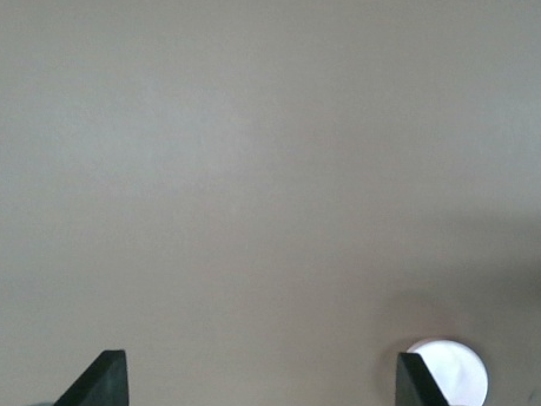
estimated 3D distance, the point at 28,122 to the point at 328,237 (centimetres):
45.8
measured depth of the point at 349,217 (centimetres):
63.0
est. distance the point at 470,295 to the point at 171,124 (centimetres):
48.1
